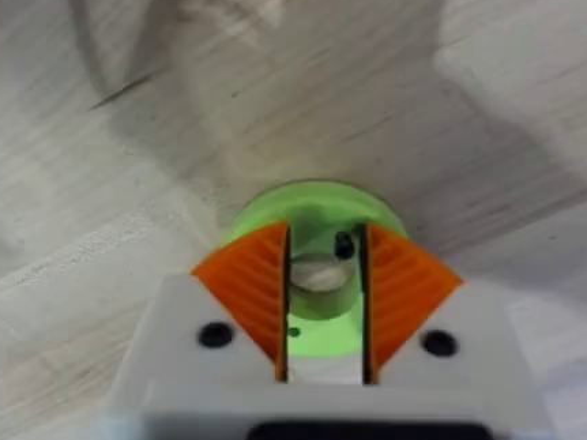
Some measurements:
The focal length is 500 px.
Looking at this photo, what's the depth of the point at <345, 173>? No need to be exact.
I'd estimate 0.21 metres.
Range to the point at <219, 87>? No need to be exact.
0.20 metres.
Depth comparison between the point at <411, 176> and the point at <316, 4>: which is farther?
The more distant is the point at <411, 176>.
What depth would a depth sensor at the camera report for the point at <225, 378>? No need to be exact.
Roughly 0.11 metres.
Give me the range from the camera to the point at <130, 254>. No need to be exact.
It's 0.24 metres away.
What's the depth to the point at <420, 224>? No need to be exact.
It's roughly 0.22 metres from the lens.
